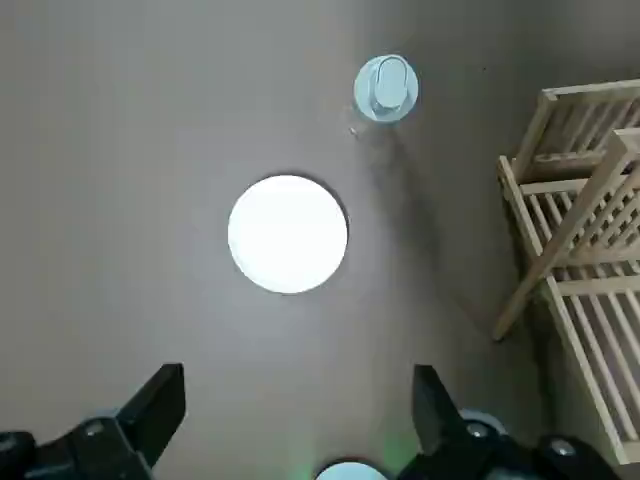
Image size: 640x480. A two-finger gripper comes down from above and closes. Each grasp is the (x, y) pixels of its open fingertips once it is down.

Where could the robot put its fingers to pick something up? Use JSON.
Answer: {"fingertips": [[351, 63], [416, 119]]}

